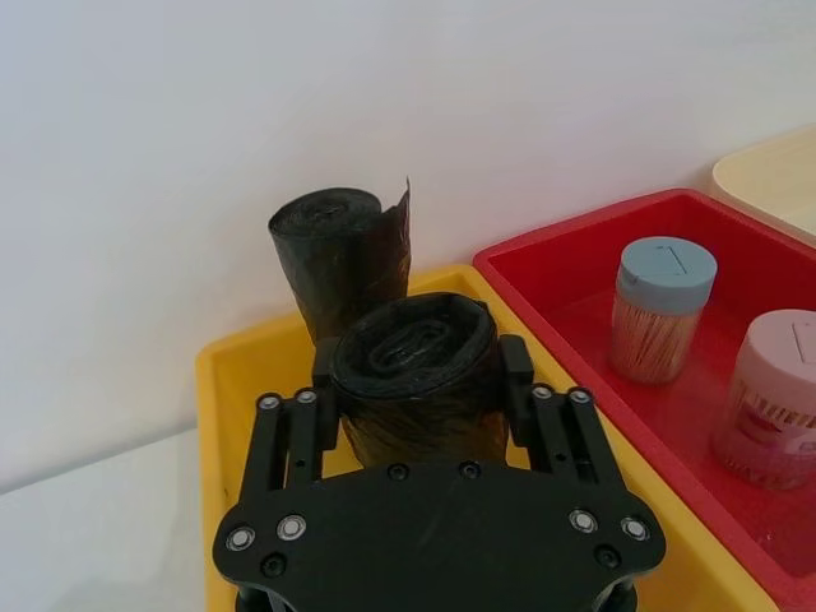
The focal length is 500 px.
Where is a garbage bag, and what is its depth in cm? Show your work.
Position in the image: (344, 249)
Opposite edges: (287, 277), (408, 235)
Size in the image = sqrt((408 - 287)**2 + (277 - 235)**2) = 128 px
Real size ~ 5.8 cm
Distance from the camera = focal length * real size / size in the image = 500 * 5.8 / 128 = 22.7 cm
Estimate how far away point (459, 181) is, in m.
0.343
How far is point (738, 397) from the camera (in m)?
0.253
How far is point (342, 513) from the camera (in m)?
0.105
